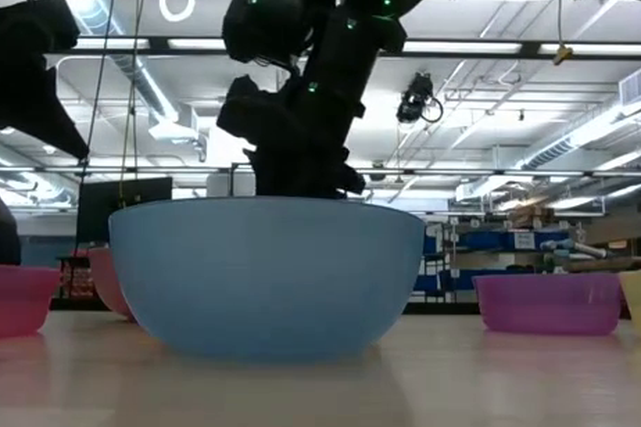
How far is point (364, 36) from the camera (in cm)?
37.5
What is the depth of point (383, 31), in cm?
38.0
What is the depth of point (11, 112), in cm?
38.6
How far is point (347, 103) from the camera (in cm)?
37.8
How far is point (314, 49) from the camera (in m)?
0.386
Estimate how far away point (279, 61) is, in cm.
40.4
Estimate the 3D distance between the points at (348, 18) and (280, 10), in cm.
5.7
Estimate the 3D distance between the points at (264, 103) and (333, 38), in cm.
10.3
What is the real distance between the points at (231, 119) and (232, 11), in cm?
11.9
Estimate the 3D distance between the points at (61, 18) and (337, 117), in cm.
26.7
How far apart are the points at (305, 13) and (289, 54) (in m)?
0.037
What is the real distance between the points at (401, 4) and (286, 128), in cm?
19.7
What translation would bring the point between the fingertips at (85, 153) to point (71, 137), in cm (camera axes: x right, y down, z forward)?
-0.5, -1.1, -1.8
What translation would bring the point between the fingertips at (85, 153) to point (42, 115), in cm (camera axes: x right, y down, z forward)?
-2.3, -2.7, -3.5
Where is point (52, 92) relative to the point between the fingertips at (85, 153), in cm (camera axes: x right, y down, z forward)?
-1.3, -4.7, -3.8
